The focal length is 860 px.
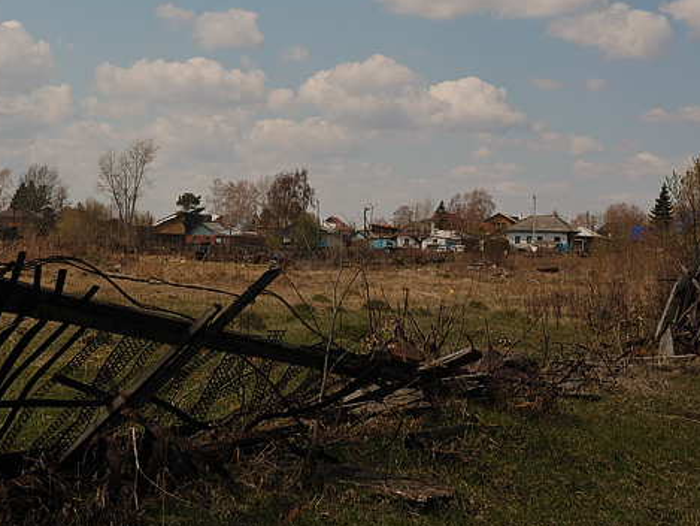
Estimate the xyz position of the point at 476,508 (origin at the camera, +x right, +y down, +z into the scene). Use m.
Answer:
(0.78, 1.55, 5.74)

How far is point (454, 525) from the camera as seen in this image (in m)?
5.35

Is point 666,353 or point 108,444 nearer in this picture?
point 108,444

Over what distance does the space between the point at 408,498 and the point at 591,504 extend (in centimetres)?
138

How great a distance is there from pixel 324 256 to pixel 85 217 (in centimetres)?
2754

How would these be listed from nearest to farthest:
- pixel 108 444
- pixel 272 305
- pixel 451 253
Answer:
pixel 108 444 < pixel 272 305 < pixel 451 253

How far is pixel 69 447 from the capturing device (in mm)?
4729

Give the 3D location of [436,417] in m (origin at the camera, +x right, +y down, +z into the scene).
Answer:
(0.72, 1.31, 7.63)

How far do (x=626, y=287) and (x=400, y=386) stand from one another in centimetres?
1256

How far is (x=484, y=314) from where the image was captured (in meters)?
20.5

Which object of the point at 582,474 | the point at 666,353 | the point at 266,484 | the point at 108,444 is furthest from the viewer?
the point at 666,353

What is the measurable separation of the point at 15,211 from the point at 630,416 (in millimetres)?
64742

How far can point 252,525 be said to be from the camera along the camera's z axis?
4.96m

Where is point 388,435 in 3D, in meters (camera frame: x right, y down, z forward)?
(0.29, 1.38, 7.17)

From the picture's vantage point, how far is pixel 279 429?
5976mm

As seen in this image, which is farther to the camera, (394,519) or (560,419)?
(560,419)

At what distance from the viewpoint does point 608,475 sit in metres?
6.89

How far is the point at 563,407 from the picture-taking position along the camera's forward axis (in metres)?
9.17

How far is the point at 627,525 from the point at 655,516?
1.19 feet

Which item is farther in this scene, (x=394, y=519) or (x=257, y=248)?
(x=257, y=248)

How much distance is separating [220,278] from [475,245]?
83.3ft

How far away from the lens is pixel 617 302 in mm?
17507

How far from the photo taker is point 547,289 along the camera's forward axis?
2611cm
